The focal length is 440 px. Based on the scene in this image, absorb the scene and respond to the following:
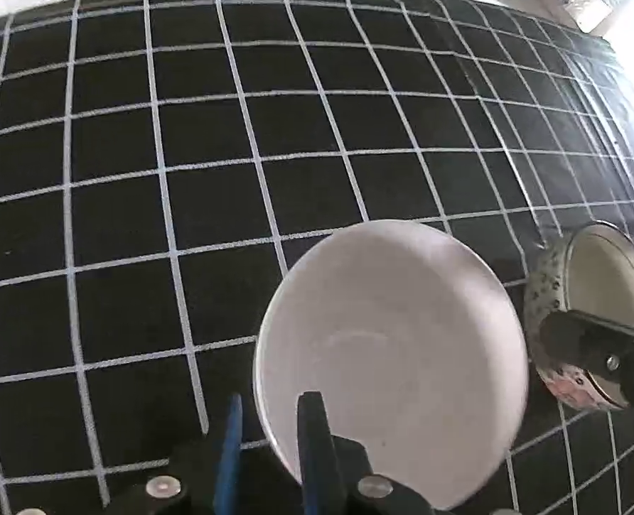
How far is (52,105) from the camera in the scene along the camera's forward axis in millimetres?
209

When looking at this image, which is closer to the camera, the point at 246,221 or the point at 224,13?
the point at 246,221

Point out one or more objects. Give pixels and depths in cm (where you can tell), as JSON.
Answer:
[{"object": "plain white bowl", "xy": [392, 360], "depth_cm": 16.2}, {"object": "patterned bowl", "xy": [595, 310]}, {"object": "worktop", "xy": [47, 239], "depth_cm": 18.4}]

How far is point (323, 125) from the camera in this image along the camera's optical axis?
0.252m

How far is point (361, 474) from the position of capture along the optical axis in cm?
8.2

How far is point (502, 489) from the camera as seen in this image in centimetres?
20.2

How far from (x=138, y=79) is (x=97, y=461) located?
0.211 metres

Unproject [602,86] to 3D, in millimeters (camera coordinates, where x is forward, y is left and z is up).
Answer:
(398, -336, 202)

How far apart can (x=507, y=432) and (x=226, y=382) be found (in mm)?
122

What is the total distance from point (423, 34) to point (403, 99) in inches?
3.58

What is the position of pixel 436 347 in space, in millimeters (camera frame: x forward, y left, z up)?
(163, -47, -34)

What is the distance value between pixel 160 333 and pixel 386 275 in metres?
0.102

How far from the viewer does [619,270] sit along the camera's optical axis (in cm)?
22.4

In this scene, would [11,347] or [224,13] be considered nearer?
[11,347]

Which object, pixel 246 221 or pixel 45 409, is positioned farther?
pixel 246 221

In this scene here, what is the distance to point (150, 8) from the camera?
0.255 metres

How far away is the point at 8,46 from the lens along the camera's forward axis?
0.216 meters

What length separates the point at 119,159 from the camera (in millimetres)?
209
